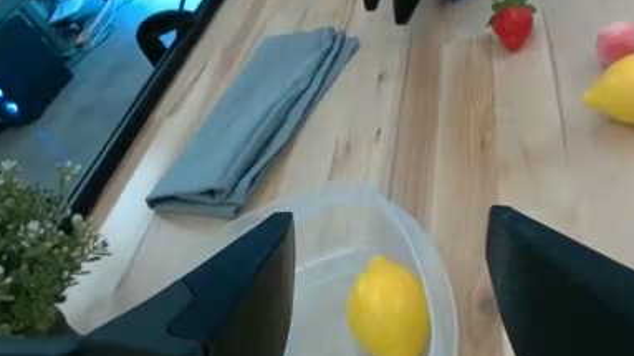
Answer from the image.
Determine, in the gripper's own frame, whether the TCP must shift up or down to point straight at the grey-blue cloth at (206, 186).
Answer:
down
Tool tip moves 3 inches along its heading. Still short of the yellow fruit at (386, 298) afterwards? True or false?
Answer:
true
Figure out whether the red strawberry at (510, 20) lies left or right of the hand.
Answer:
right
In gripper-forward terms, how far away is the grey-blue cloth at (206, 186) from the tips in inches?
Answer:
11.9 inches
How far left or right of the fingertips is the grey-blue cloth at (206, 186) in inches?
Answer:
4.7 inches left
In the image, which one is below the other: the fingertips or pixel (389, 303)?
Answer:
pixel (389, 303)
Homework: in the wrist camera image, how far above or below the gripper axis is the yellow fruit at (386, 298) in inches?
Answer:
4.4 inches down
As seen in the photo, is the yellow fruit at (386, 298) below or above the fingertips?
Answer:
below
